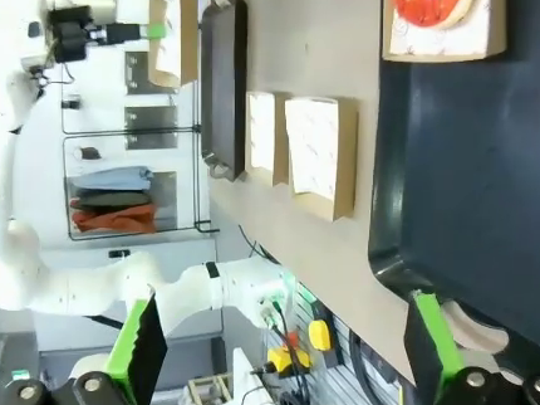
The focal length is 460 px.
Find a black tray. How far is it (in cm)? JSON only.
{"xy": [231, 66], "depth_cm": 93.7}
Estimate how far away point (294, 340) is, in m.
1.039
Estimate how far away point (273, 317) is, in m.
1.079
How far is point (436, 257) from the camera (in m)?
0.403
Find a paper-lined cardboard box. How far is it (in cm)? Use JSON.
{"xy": [270, 138], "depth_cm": 75.3}
